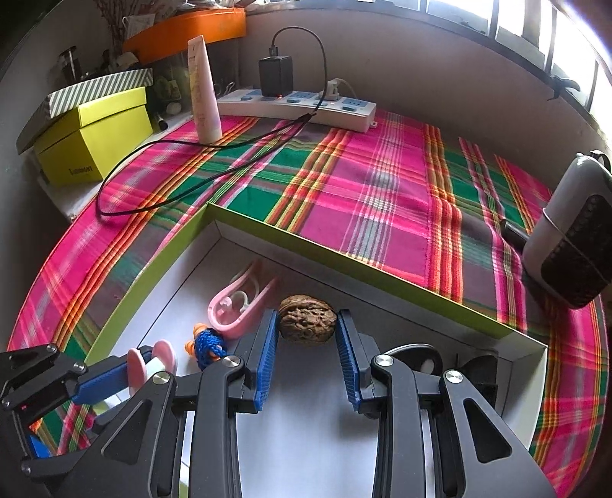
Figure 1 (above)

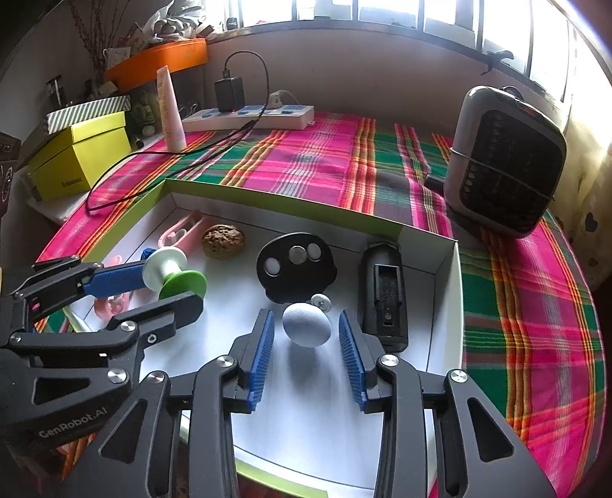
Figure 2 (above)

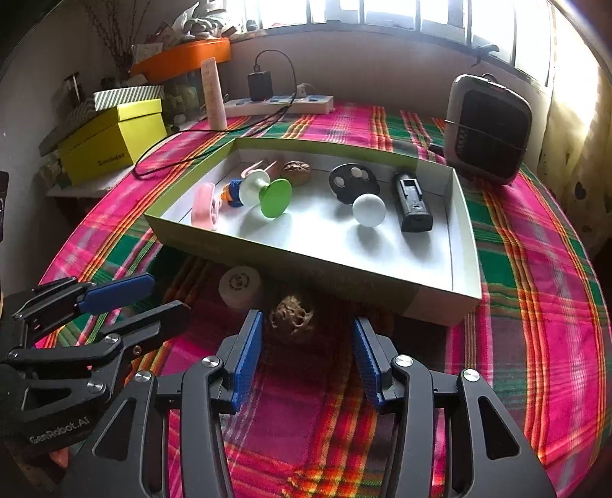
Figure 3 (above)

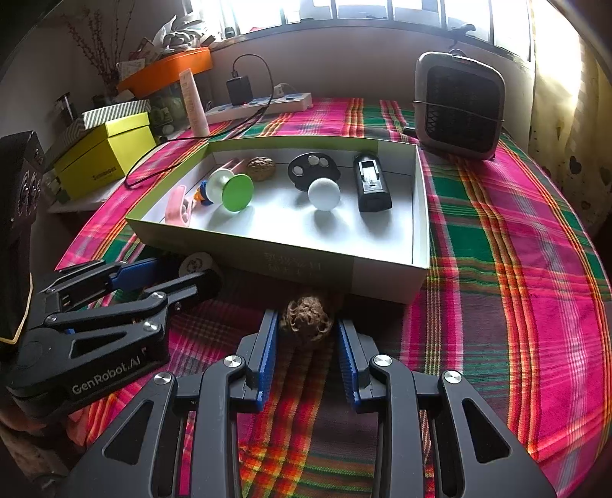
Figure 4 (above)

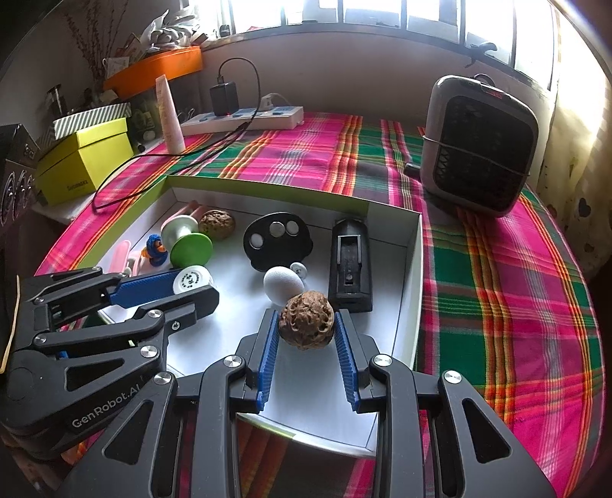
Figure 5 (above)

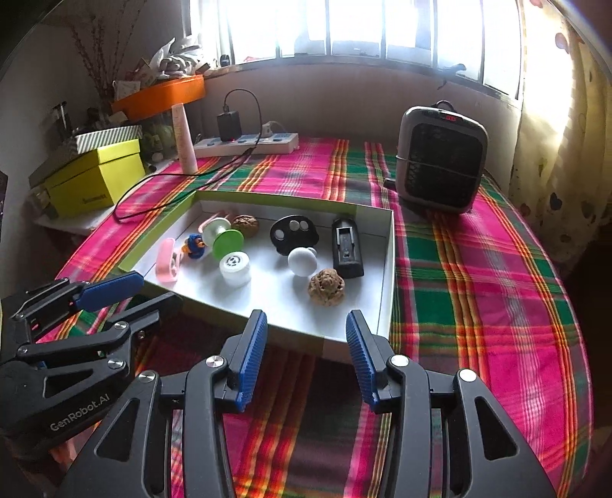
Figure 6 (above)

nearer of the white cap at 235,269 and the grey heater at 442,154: white cap
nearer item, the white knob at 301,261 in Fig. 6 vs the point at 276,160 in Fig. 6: white knob at 301,261 in Fig. 6
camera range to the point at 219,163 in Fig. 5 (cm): 28.0
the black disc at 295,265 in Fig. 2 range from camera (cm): 13.1
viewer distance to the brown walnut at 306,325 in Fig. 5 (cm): 10.3
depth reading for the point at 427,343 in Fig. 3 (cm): 12.0
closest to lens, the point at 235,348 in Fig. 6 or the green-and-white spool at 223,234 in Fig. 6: point at 235,348 in Fig. 6
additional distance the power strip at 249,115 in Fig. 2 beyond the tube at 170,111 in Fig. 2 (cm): 7.7
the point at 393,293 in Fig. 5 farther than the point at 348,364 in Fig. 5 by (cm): 6.4
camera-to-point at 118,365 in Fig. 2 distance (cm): 5.9
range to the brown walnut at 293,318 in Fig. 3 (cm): 11.2
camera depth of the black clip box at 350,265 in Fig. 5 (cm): 13.7
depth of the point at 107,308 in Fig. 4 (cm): 7.8
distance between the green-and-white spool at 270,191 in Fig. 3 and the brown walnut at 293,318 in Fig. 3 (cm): 10.2
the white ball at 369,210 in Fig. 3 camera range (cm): 16.8
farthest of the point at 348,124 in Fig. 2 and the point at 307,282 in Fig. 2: point at 348,124 in Fig. 2
